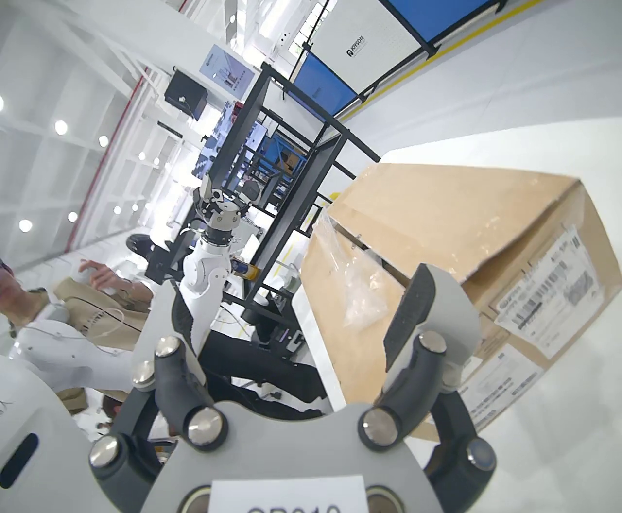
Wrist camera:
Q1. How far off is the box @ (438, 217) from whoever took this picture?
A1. Depth: 21.0 cm.

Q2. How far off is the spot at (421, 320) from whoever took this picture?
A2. Depth: 7.5 cm.

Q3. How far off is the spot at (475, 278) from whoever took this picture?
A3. Depth: 17.2 cm.

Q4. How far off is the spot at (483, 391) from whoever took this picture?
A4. Depth: 20.8 cm.

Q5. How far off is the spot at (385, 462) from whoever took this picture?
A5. Depth: 5.5 cm.

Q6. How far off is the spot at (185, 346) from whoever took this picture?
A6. Depth: 7.9 cm.

